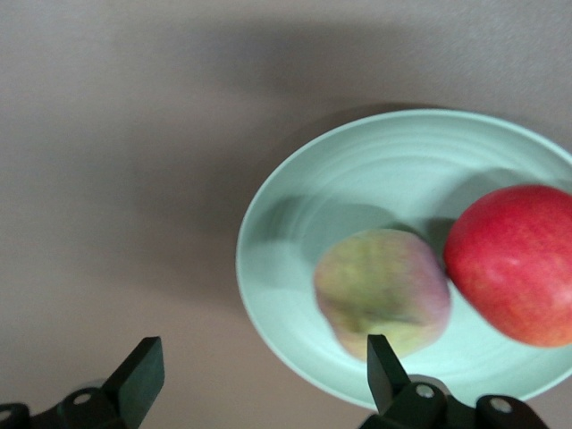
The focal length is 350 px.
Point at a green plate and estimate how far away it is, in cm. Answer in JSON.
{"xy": [296, 192], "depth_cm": 22.1}
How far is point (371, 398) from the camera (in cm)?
26.8
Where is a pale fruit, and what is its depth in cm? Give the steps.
Pixel: (383, 290)
Edge pixels: (352, 235), (413, 351)
Apparent span = sqrt((413 - 352)^2 + (351 - 235)^2) = 131 px
Physical span: about 6.5 cm
Distance from the camera = focal length * physical span / apparent span = 350 * 6.5 / 131 = 17.4 cm
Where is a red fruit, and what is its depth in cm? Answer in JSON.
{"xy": [513, 264], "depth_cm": 15.3}
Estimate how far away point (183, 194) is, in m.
0.26
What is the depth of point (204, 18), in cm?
20.3
